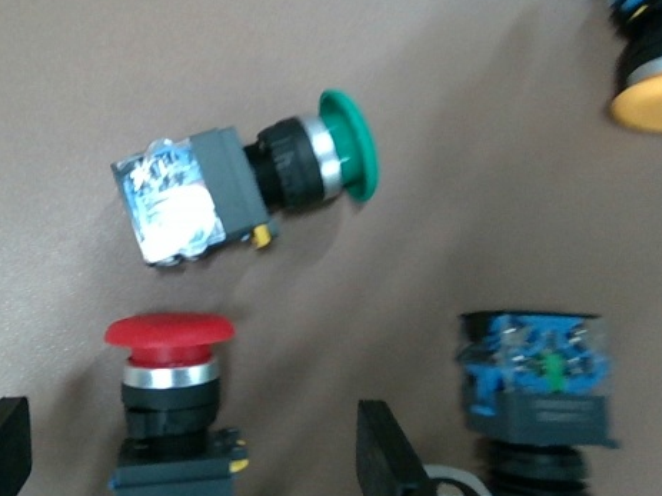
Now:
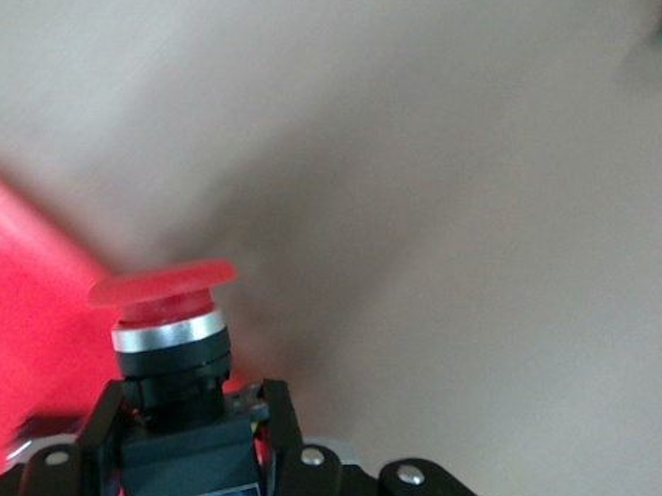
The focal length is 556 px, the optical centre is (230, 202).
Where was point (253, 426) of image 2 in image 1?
on the gripper
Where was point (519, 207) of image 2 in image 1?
out of view
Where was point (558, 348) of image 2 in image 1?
out of view
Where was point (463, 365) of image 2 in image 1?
out of view
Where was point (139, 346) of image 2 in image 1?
moved
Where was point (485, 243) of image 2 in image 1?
out of view
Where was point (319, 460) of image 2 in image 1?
on the gripper
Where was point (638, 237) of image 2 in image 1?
out of view
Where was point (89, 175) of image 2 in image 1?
out of view
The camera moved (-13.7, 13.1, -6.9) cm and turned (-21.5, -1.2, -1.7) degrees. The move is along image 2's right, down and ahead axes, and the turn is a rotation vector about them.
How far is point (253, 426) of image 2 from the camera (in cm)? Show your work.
Match in image 1: it moves with the camera, so can't triangulate
Depth ≈ 13.3 cm
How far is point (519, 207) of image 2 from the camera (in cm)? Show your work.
Match in image 1: out of view, so can't triangulate
Depth ≈ 29.1 cm
